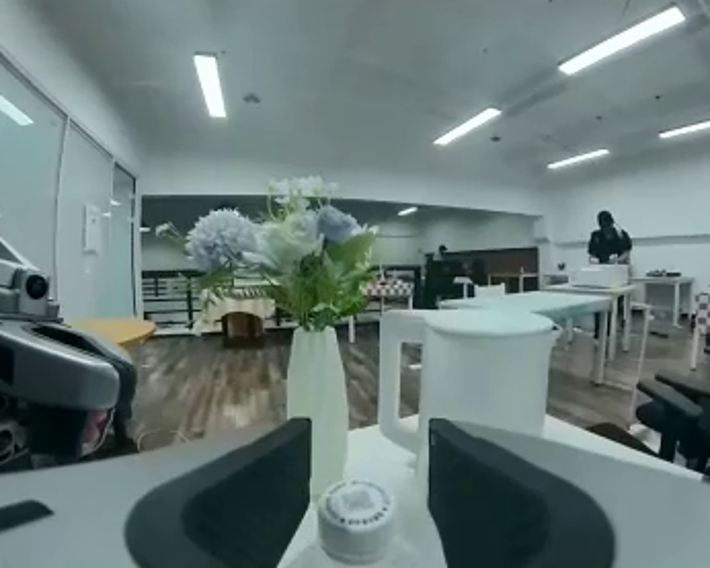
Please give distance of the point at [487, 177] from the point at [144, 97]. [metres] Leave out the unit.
6.247
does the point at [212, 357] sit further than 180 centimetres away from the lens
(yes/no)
Yes
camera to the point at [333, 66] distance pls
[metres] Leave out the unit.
3.614
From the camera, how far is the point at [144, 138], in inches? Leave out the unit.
159.2
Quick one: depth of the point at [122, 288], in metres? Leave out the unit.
3.518
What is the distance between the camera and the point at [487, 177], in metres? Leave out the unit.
5.903
